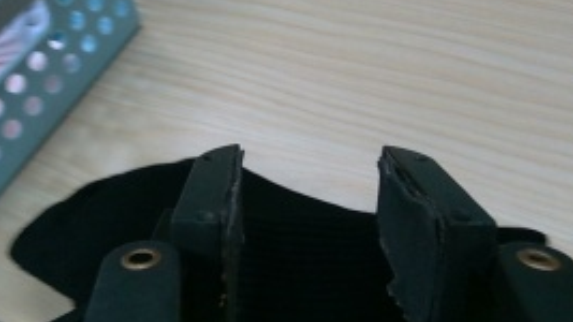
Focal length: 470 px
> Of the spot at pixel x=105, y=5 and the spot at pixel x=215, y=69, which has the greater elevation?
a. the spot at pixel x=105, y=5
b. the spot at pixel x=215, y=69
a.
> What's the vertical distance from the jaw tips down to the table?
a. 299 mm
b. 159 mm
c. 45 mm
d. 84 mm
d.
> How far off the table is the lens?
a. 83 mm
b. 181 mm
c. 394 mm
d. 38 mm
b.
